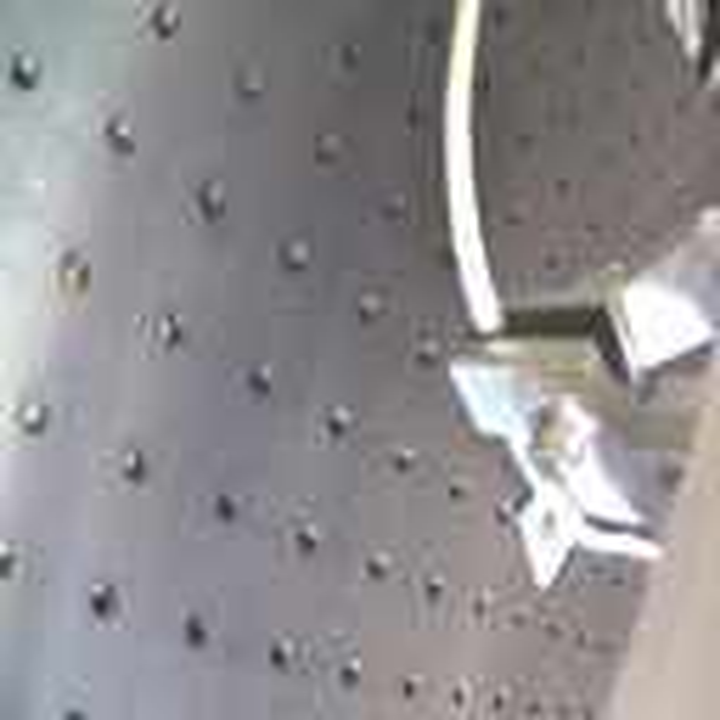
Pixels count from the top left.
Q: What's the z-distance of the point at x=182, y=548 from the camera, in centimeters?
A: That's 13.7 centimeters.
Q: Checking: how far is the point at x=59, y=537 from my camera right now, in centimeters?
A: 11.9 centimeters or so.
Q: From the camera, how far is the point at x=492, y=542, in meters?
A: Around 0.195 meters.
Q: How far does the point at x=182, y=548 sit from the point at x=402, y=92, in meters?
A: Just about 0.117 meters.
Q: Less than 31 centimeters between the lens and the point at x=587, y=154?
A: yes
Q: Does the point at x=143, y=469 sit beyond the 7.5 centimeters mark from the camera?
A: yes
